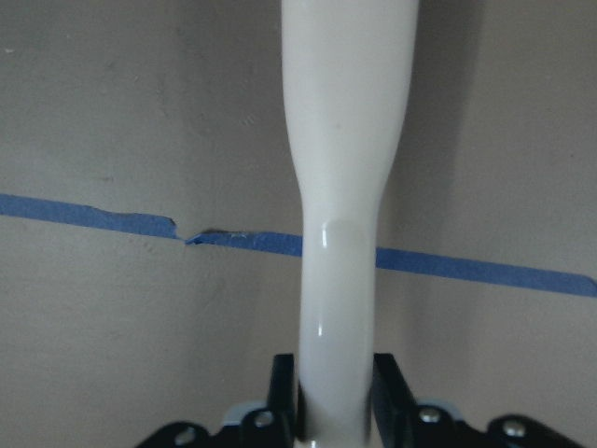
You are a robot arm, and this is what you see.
Please compare pixel (284, 296) and pixel (314, 357) and say which is nearer to the camera.
=> pixel (314, 357)
How far into the scene is pixel (420, 385), counting from the camera? In inches, please.
=> 8.3 in
closer to camera: pixel (548, 416) or pixel (26, 131)?
=> pixel (26, 131)
How far away from the viewer does pixel (475, 268) sit? In inches, please.
=> 7.6 in
What's the range from the camera to pixel (157, 113)? In inches, please.
=> 7.1 in
dist pixel (157, 113) to pixel (548, 416)? In inches, please.
=> 9.2 in
